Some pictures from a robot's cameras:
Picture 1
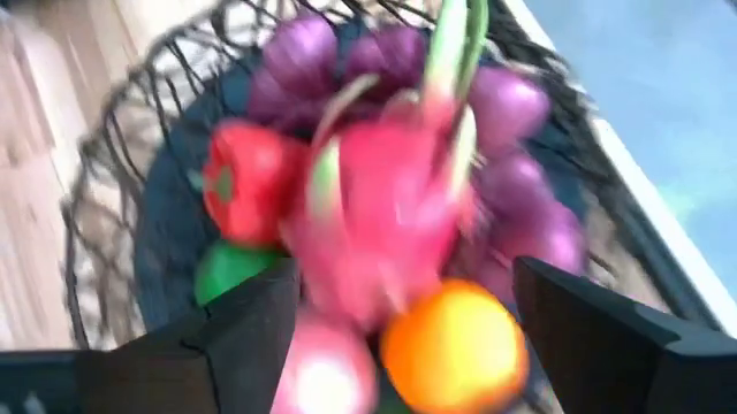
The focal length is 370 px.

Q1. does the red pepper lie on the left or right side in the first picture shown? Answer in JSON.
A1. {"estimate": "left"}

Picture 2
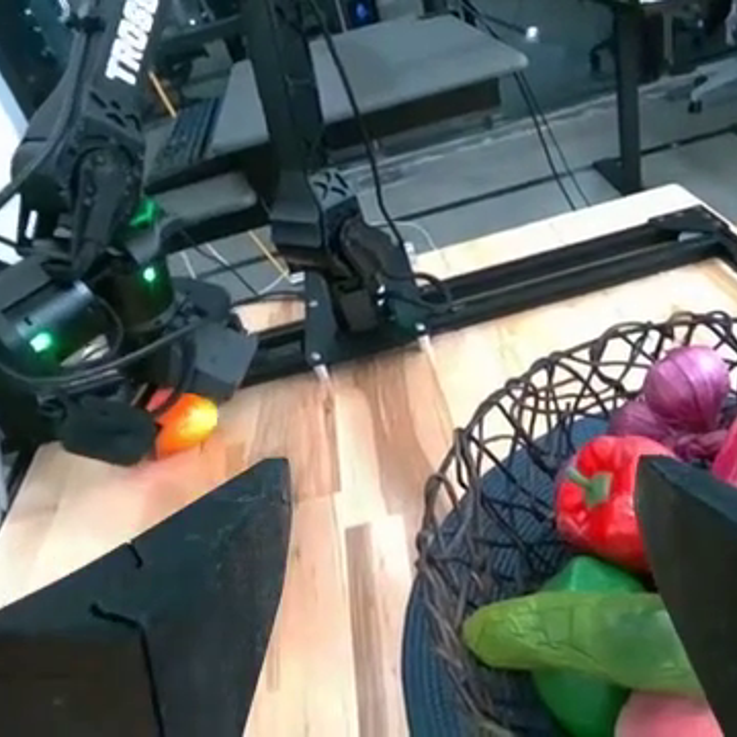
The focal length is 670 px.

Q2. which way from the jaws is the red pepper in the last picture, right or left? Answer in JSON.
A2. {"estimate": "right"}

